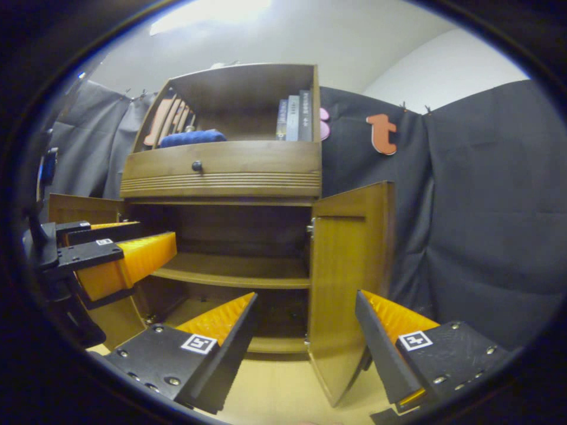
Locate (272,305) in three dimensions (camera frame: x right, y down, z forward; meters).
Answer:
(-0.053, 0.416, 0.667)

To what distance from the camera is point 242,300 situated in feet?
0.416

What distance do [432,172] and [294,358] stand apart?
1.194 metres

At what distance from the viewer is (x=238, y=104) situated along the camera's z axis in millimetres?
672

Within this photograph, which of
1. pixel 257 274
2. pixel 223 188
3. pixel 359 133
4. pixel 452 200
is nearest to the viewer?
pixel 223 188

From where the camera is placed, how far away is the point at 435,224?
722 mm

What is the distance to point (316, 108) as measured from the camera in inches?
17.36

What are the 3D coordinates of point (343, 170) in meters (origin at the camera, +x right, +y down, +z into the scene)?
(0.262, -0.212, 0.790)

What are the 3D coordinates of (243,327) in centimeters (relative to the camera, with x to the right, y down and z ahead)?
(-2.7, 8.1, 9.6)

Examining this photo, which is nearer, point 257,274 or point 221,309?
point 221,309

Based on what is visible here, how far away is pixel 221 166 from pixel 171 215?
0.410 m

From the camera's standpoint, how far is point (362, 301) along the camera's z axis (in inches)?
4.66

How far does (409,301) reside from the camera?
0.706 m

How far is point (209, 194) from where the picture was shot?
0.351 metres

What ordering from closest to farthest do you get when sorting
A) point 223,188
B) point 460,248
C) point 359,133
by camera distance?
1. point 223,188
2. point 460,248
3. point 359,133

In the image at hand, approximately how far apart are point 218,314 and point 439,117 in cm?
137.9

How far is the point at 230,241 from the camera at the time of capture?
64.9 centimetres

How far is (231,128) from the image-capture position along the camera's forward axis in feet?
2.227

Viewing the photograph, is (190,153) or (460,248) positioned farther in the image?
(460,248)

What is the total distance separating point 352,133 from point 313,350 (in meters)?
1.018

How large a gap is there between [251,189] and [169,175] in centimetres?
19.5

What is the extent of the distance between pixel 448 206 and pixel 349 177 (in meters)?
0.533
